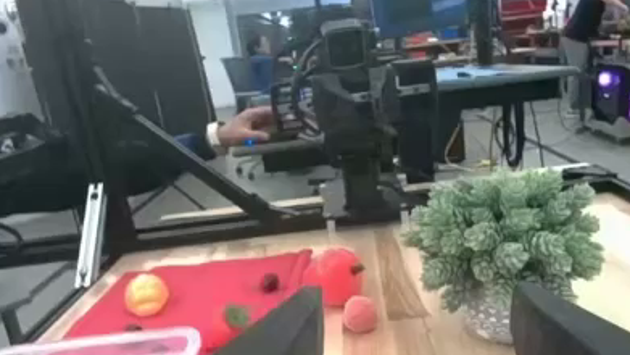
[request] Check whether the distance from the camera to the spot at x=86, y=347 is below 27 centimetres. True or false?
[reply] False
[request] In this picture, how far from the camera is the spot at x=234, y=321 (centimetres)? A rough figure will do. Don't use digits.
[reply] Forty-seven centimetres
[request] How far does the spot at x=600, y=65 sit from the spot at x=232, y=276 (centimetres)? A rough figure will do. Don't use digits.
[reply] Four hundred seventy-eight centimetres
